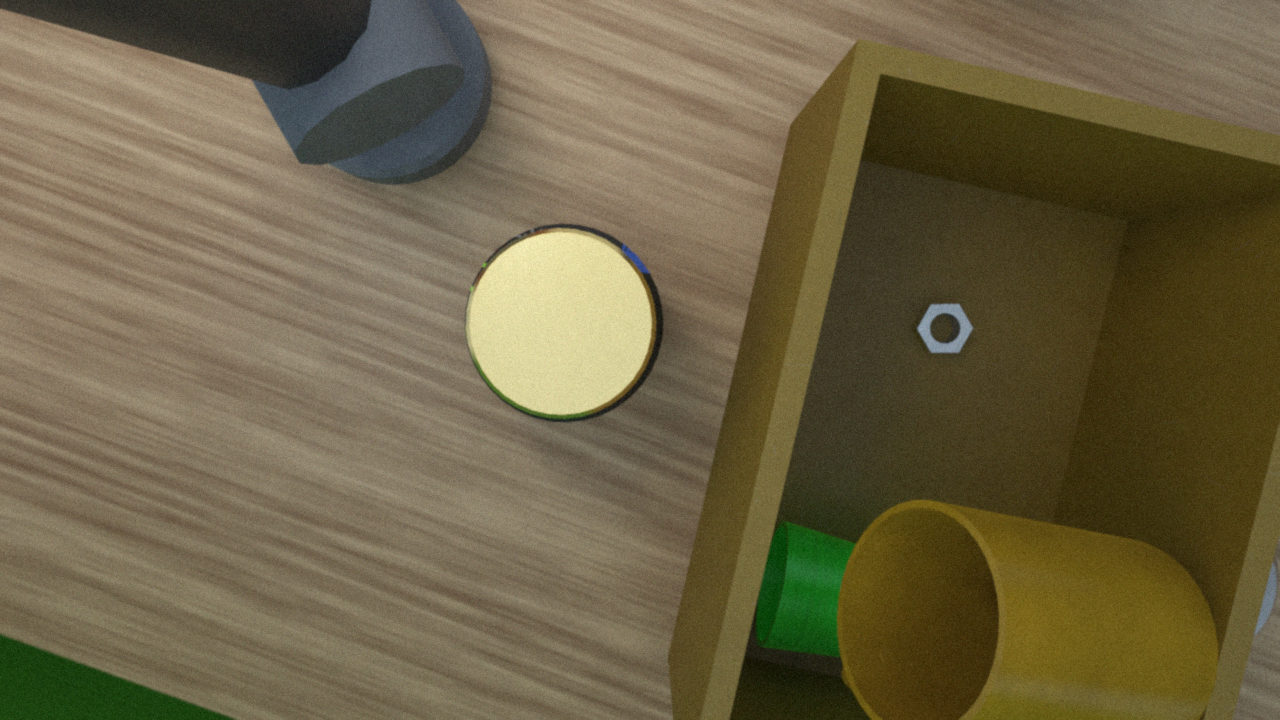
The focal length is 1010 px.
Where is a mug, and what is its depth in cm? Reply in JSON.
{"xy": [1056, 622], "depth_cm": 35.1}
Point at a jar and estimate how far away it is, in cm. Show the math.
Location: (564, 323)
Edges: (519, 234), (608, 411)
Size in the image = √((608 − 519)² + (411 − 234)²) = 198 px
True size ≈ 8.4 cm
Distance from the camera = focal length × true size / size in the image = 1010 × 8.4 / 198 = 42.8 cm
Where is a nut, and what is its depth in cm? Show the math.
Location: (956, 335)
Edges: (910, 328), (972, 328)
Size in the image = 972 − 910 = 62 px
True size ≈ 3.3 cm
Distance from the camera = focal length × true size / size in the image = 1010 × 3.3 / 62 = 53.8 cm
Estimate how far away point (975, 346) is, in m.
0.550
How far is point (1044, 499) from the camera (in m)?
0.554
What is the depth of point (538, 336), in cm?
42.9
